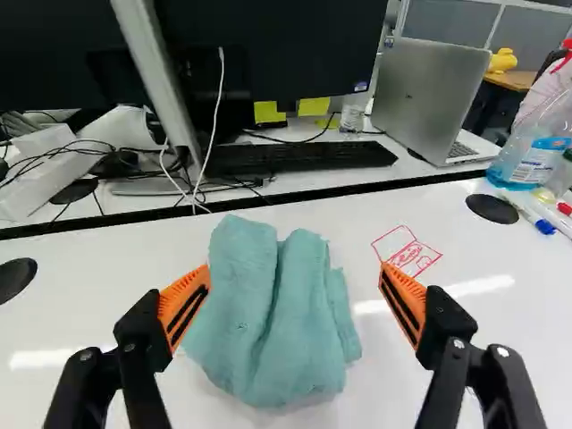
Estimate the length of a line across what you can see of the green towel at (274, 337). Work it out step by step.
Physical span: about 20.4 cm
Edge pixels: (256, 406), (303, 230)
Span in the image = sqrt((303 - 256)^2 + (406 - 230)^2) = 182 px
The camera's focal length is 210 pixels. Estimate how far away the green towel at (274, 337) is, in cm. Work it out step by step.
Depth = focal length * physical span / span in the image = 210 * 20.4 / 182 = 23.5 cm
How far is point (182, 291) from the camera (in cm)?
14.0
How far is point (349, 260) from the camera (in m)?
0.326
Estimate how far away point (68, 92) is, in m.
0.331
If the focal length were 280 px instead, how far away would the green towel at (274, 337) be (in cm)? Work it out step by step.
Depth = focal length * physical span / span in the image = 280 * 20.4 / 182 = 31.4 cm
